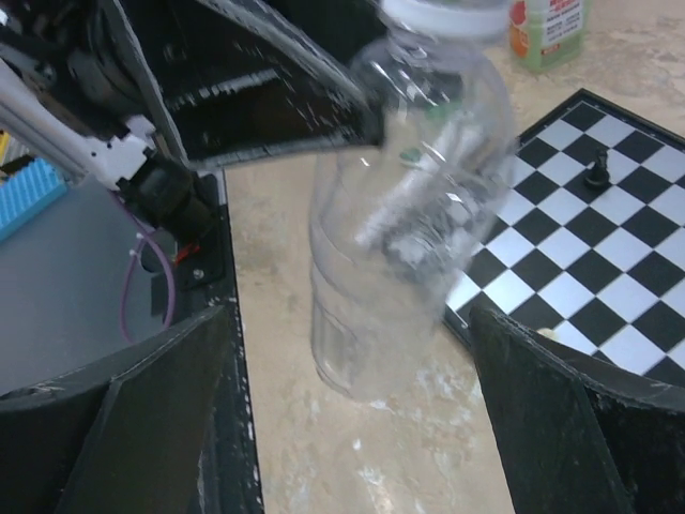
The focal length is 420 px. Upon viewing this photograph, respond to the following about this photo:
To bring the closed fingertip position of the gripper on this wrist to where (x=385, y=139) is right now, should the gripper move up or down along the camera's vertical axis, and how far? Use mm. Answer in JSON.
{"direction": "up", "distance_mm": 52}

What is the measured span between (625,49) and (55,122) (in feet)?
2.222

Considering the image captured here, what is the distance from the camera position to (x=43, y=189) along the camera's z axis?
784mm

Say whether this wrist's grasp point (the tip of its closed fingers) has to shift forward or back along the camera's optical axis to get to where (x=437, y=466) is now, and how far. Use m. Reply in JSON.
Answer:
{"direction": "forward", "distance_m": 0.232}

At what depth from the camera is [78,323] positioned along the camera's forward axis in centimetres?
60.8

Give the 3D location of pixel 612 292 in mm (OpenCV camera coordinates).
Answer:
(240, 27, 382)

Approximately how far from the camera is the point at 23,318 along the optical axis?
65.6cm

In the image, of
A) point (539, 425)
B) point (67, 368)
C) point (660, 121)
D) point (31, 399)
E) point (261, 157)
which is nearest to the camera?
point (31, 399)

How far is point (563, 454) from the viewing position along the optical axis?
83 millimetres

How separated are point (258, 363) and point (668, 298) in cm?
41.6

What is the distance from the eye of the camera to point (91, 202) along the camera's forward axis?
2.446ft

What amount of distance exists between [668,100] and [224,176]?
1.969 feet

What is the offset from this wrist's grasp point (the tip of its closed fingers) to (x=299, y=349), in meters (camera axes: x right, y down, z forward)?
(-0.058, 0.081, 0.334)

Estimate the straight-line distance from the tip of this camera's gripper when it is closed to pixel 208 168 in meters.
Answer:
0.074

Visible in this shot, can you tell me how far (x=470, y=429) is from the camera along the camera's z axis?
0.387 m

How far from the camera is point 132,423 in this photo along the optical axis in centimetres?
8.6

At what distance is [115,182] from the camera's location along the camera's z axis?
1.560ft

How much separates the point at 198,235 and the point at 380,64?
528mm

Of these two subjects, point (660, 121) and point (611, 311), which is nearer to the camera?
point (611, 311)

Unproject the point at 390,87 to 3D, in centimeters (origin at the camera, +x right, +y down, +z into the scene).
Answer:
(1.0, -4.6, 11.0)

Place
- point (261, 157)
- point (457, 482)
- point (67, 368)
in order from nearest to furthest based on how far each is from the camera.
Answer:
point (261, 157) < point (457, 482) < point (67, 368)

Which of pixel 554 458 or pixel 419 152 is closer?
pixel 554 458

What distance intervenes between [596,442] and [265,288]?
49.1 cm

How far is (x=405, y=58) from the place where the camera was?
0.352 feet

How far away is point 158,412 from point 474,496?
0.347 metres

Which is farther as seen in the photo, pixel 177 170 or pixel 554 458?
pixel 177 170

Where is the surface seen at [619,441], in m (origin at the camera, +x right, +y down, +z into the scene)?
(0.042, 0.028, 0.065)
